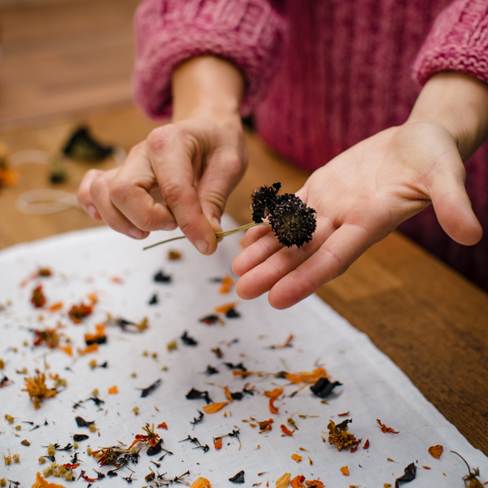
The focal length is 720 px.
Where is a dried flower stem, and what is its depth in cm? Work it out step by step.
Pixel: (218, 233)
Edge pixels: (143, 250), (268, 224)
Size in pixels = sqrt((268 - 143)**2 + (250 - 224)**2) = 128 px
Real size ~ 8.1 cm
Distance = focal length * real size / size in pixels = 720 * 8.1 / 128 = 45.6 cm
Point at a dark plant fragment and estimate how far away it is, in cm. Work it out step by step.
Pixel: (292, 220)
Edge pixels: (281, 195), (302, 245)
Size in pixels = sqrt((302 - 281)**2 + (245 - 195)**2) = 54 px
Real size ~ 3.1 cm
Distance = focal length * real size / size in pixels = 720 * 3.1 / 54 = 41.3 cm
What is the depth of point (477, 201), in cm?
61.4
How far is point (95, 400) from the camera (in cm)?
45.5
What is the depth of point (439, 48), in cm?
47.5
